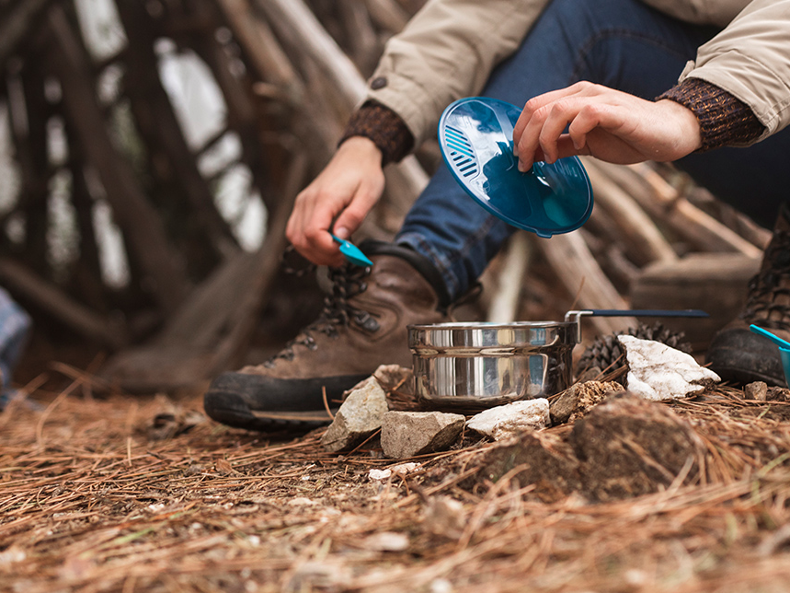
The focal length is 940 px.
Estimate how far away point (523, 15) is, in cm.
105.3
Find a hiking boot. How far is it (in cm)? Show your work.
Location: (335, 344)
Edge pixels: (229, 424), (431, 267)
Size in pixels = √((431 − 229)² + (424 − 267)²) = 256 px
True size ≈ 27.4 cm
Depth = focal length × true size / size in pixels = 940 × 27.4 / 256 = 100.6 cm
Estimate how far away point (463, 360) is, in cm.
84.1
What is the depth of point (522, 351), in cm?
84.4
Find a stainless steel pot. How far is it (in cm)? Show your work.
Location: (499, 357)
Edge pixels: (415, 377), (704, 315)
Size in pixels = √((704 − 415)² + (377 − 315)²) = 296 px
True size ≈ 26.7 cm
Depth = focal length × true size / size in pixels = 940 × 26.7 / 296 = 84.8 cm
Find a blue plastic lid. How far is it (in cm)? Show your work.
Location: (501, 175)
Edge pixels: (443, 114), (579, 226)
Size in pixels = √((579 − 443)² + (226 − 114)²) = 176 px
True size ≈ 16.9 cm
Depth = focal length × true size / size in pixels = 940 × 16.9 / 176 = 90.3 cm
